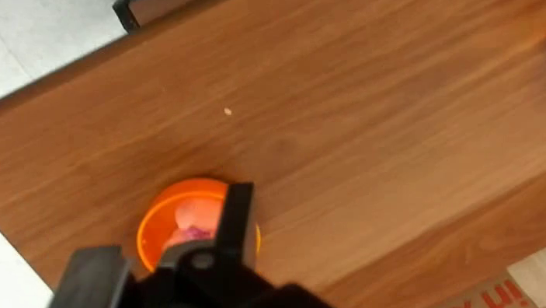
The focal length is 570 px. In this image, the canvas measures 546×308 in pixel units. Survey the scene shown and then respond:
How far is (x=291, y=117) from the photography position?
429mm

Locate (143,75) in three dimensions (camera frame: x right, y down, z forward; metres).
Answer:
(-0.090, -0.055, 0.402)

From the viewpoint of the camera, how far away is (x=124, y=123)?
41.6 centimetres

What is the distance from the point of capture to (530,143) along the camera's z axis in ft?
1.529

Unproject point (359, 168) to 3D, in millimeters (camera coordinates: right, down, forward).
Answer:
(70, 12, 455)

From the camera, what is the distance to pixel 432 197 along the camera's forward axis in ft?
1.559

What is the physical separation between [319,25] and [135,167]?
0.563 ft

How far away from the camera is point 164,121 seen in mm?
419

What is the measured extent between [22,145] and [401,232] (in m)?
0.305

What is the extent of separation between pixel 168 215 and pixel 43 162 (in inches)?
3.77

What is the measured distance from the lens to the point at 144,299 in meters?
0.114

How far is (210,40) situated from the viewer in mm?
397

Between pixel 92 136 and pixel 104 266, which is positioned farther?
pixel 92 136

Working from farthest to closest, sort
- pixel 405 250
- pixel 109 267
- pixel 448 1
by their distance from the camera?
pixel 405 250
pixel 448 1
pixel 109 267

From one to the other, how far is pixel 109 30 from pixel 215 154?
0.755 metres

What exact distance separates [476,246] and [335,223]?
13.5cm

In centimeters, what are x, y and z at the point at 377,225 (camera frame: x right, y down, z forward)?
(8.9, 6.0, 48.0)

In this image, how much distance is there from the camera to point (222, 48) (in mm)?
400

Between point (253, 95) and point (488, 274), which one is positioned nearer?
point (253, 95)

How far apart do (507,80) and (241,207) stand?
361 mm

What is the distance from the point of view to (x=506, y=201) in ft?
1.597

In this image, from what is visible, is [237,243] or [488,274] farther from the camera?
[488,274]

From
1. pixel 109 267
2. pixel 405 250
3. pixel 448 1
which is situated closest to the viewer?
pixel 109 267
